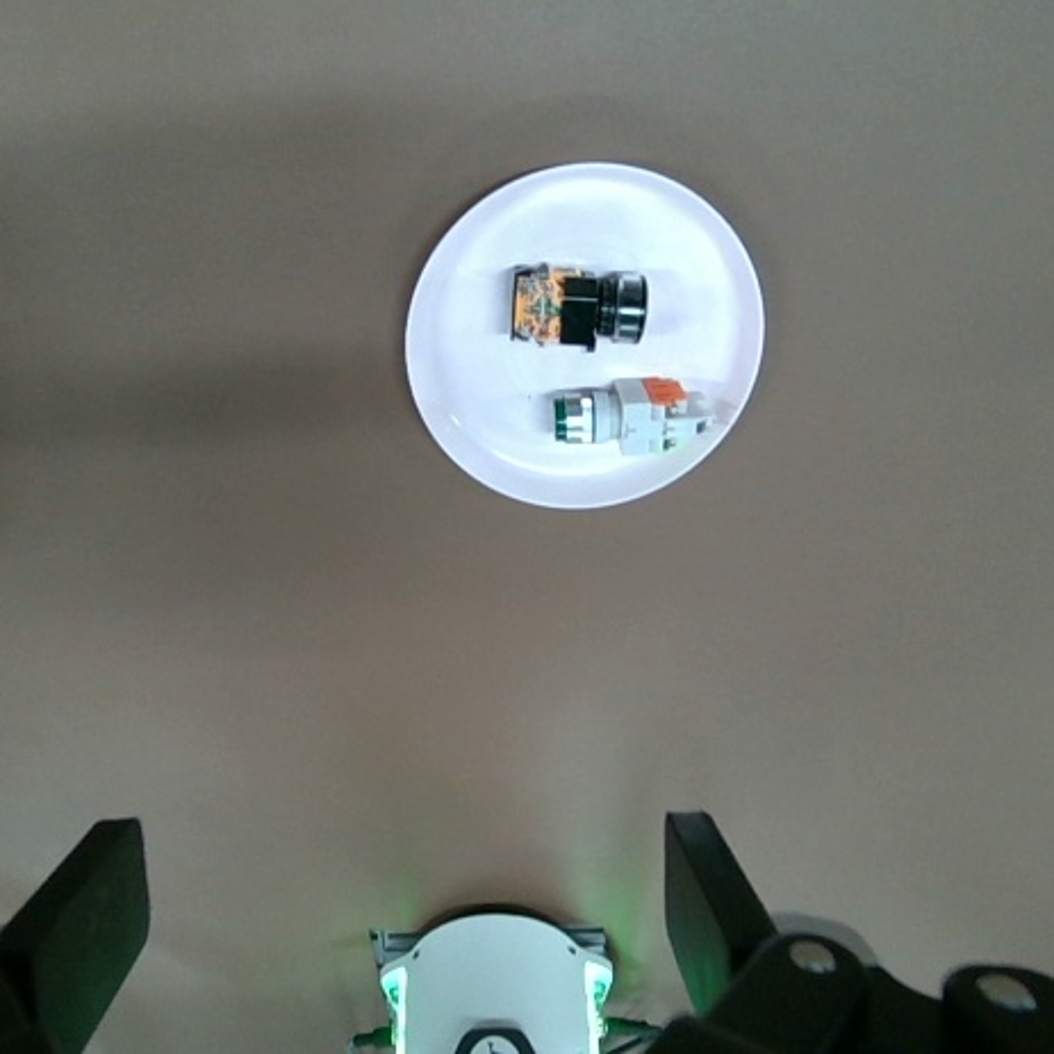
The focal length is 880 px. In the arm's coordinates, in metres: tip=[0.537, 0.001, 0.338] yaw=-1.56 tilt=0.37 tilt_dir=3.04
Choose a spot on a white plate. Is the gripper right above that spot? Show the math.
White plate: pixel (602, 217)
Where the gripper would land: (460, 324)
Gap right in the picture ≈ 0.071 m
Gap up in the picture ≈ 0.054 m
Picture right, in the arm's axes = (cos(yaw), sin(yaw)) = (cos(-1.56), sin(-1.56)) = (0.011, -1.000)
Picture up, in the arm's axes = (-sin(yaw), cos(yaw)) = (1.000, 0.011)
Move = gap right * picture right + gap up * picture up = 0.071 * (0.011, -1.000) + 0.054 * (1.000, 0.011) = (0.055, -0.070) m
Goal = tip + move = (0.537, 0.001) + (0.055, -0.070) = (0.592, -0.069) m
Distance to move = sqrt(0.055^2 + (-0.070)^2) = 0.089 m
Lined up (within 0.02 m)? 0.089 >= 0.02, so no
